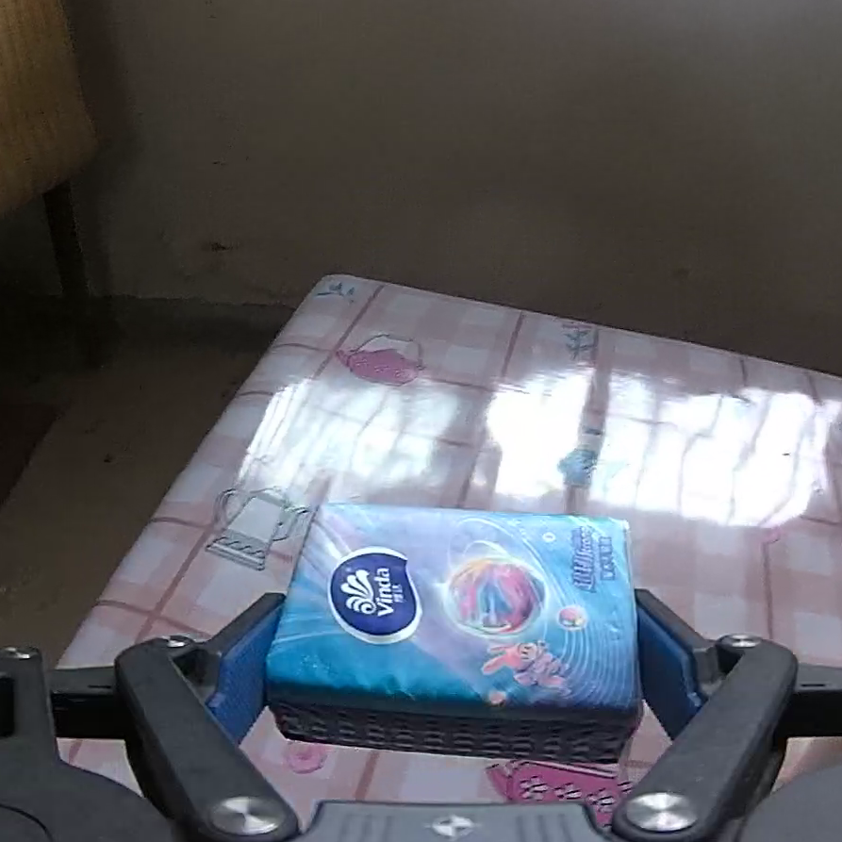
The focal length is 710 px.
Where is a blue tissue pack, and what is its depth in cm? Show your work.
Position in the image: (426, 629)
Endpoints: (279, 623), (635, 642)
Apparent size = √((635 - 279)² + (642 - 623)²) = 357 px
True size ≈ 6.5 cm
Distance = focal length × true size / apparent size = 710 × 6.5 / 357 = 12.9 cm
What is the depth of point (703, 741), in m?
0.073
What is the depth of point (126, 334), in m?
1.186
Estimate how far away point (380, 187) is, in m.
1.012
